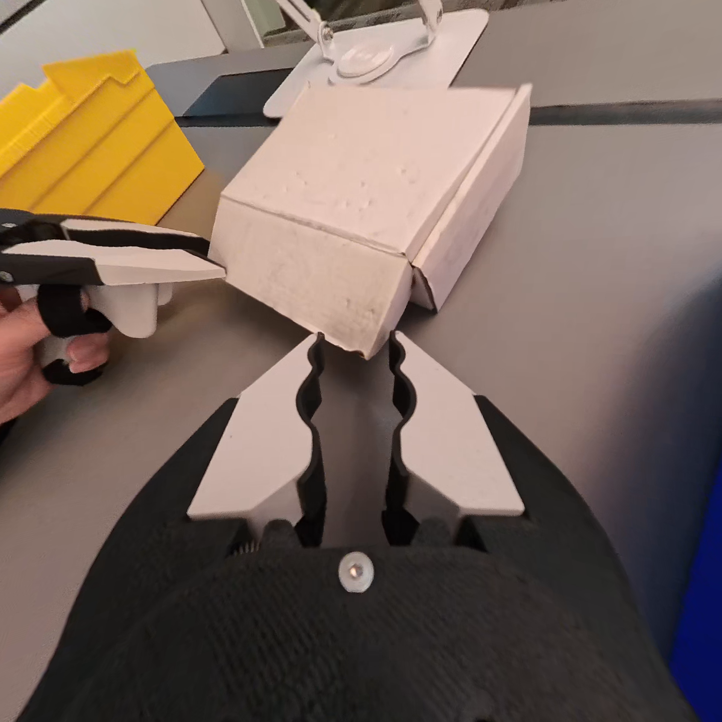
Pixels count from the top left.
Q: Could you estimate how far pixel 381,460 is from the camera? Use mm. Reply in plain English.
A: Pixel 381,460 appears at a camera distance of 163 mm.
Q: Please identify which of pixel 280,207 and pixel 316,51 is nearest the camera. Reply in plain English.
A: When pixel 280,207 and pixel 316,51 are compared by distance to the camera, the closer is pixel 280,207.
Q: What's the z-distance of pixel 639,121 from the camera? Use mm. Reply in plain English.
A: The distance from the camera to pixel 639,121 is 204 mm.
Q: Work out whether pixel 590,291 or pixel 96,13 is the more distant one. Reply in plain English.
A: Seen from the camera, of pixel 590,291 and pixel 96,13 the further one is pixel 96,13.
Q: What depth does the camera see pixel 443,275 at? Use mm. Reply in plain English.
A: The depth at pixel 443,275 is 161 mm.
